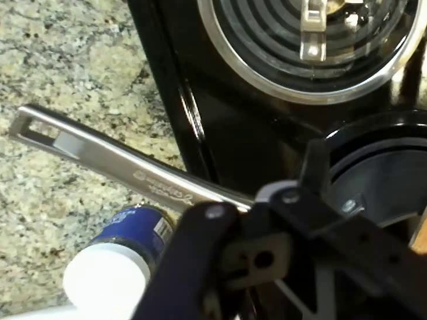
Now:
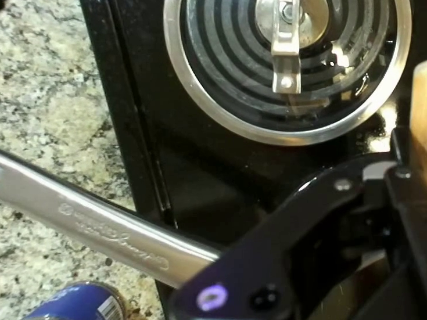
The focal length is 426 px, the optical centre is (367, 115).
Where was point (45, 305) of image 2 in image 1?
[110, 225]
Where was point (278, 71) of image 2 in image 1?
[305, 41]
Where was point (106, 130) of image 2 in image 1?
[144, 78]
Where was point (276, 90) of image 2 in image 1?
[303, 58]
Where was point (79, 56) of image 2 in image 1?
[113, 7]
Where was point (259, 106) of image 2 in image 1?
[287, 69]
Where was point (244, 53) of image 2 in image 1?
[273, 19]
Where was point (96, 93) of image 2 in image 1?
[131, 43]
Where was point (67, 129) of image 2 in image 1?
[109, 76]
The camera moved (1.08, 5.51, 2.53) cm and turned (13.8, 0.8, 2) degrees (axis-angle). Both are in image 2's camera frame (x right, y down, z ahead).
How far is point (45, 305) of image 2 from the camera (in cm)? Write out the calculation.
In image 1: (110, 225)
Lens distortion: small
Without the rotation = (110, 225) rotated by (-13.8, -0.8, -2) degrees = (81, 356)
Shift in y = 356 - 305 = 51 px
Pixels from centre = 356 - 115 = 241 px
Depth = (focal length × move down - pixels from centre × move ahead) / shift = (426 × 5.51 - 241 × 2.53) / 51 = (2347.26 - 609.73) / 51 = 1737.53 / 51 = 34.1 cm
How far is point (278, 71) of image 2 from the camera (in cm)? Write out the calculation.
In image 1: (305, 41)
Lens distortion: small
Without the rotation = (305, 41) rotated by (-13.8, -0.8, -2) degrees = (299, 147)
Shift in y = 147 - 71 = 76 px
Pixels from centre = 147 - 115 = 32 px
Depth = (focal length × move down - pixels from centre × move ahead) / shift = (426 × 5.51 - 32 × 2.53) / 76 = (2347.26 - 80.96) / 76 = 2266.3 / 76 = 29.8 cm
